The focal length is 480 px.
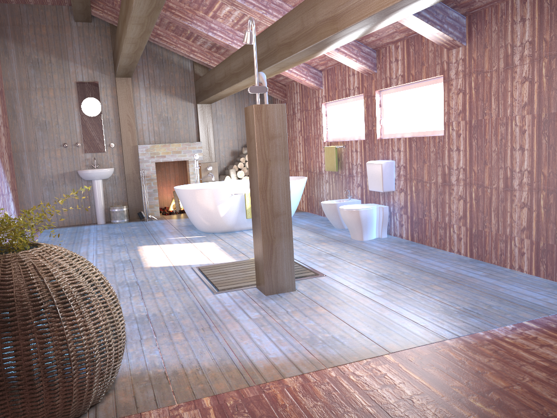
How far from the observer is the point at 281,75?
8.14m

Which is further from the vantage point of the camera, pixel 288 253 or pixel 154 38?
pixel 154 38

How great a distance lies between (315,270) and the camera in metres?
4.42

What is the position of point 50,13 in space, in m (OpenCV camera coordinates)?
(-3.72, -3.19, 7.86)

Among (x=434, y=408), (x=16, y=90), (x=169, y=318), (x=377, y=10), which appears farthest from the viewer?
(x=16, y=90)

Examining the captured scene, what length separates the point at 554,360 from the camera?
2.46 meters

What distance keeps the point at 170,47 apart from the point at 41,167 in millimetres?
2950

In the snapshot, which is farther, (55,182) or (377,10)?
(55,182)

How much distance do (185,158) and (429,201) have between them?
4.92 m

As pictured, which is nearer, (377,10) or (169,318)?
(377,10)

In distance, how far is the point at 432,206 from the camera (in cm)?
504

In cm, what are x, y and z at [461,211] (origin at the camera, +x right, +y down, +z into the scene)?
(176, 3, 463)

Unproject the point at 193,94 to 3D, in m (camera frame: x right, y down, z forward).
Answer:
(-1.54, -2.09, 8.80)

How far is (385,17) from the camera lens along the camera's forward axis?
326cm

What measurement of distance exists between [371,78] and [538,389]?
4.44m

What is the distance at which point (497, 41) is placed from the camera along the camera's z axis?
402cm

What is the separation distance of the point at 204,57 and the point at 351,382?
6.86 m

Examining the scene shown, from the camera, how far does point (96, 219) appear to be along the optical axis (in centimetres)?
844

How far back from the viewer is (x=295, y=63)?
4.94 meters

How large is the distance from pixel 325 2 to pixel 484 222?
2.37 metres

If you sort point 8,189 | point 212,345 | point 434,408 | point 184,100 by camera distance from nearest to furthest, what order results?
point 434,408 → point 212,345 → point 8,189 → point 184,100

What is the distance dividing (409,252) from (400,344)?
2.27 metres

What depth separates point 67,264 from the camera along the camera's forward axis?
2.26m
